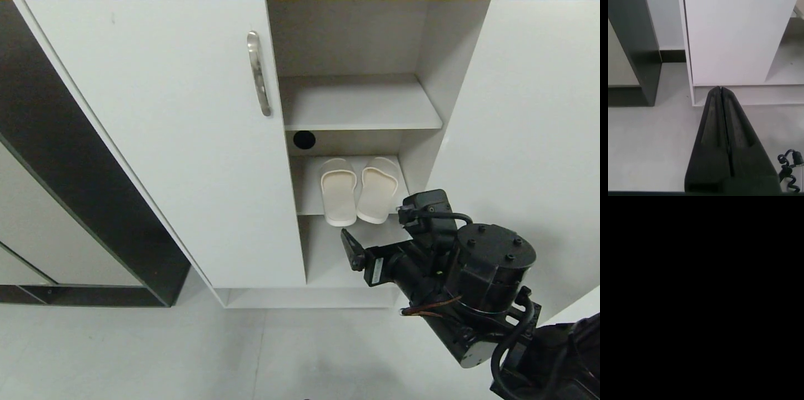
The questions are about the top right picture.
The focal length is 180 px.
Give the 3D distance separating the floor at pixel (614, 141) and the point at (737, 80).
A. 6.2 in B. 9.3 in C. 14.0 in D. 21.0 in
D
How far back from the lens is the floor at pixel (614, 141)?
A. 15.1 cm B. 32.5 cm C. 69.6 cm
C
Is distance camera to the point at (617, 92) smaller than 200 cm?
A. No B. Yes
B
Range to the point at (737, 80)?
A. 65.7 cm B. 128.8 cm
A
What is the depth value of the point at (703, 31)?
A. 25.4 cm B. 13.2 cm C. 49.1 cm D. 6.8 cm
C
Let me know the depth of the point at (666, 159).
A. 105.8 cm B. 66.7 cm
B
